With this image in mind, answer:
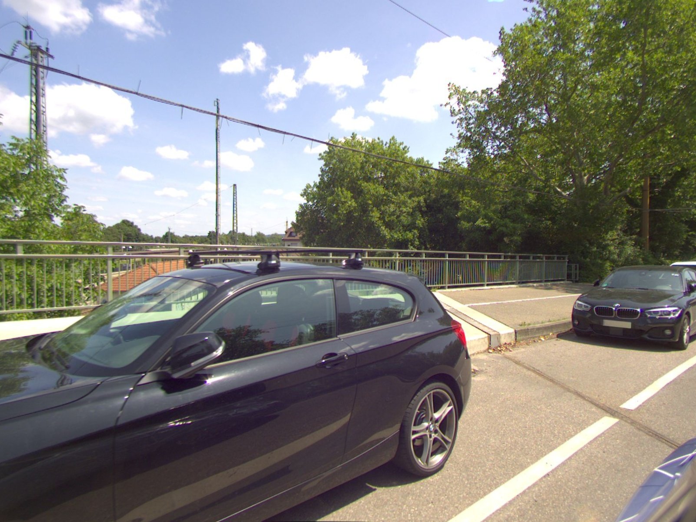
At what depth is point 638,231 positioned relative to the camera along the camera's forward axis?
33.3m

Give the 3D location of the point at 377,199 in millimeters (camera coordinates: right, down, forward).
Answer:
(3299, -6668, 48628)

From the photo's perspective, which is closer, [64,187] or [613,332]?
[613,332]

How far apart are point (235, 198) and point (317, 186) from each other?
18.1 m

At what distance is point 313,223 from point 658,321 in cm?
4812

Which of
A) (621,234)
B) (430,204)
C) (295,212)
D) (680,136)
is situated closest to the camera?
(680,136)

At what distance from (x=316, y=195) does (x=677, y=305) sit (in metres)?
52.4

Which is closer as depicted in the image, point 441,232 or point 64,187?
point 64,187

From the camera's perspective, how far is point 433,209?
24.2m

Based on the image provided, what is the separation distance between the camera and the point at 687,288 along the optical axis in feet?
28.1

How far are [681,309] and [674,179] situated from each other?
31844 mm

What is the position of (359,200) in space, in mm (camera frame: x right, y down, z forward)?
(1252, -6561, 48887)

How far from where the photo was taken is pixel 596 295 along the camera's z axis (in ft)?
27.8

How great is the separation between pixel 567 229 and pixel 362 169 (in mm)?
31608

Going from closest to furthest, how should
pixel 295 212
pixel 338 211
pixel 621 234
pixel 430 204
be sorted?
1. pixel 430 204
2. pixel 621 234
3. pixel 338 211
4. pixel 295 212

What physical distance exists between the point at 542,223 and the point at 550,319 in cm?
1650

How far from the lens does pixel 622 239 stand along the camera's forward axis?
2867 cm

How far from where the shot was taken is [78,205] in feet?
44.7

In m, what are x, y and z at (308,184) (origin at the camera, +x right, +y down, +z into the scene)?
(-5.30, -9.91, 57.49)

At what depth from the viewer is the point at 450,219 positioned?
76.7ft

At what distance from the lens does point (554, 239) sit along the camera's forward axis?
25.4 m

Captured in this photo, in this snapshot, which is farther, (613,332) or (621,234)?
(621,234)

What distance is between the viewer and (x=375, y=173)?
49.9m
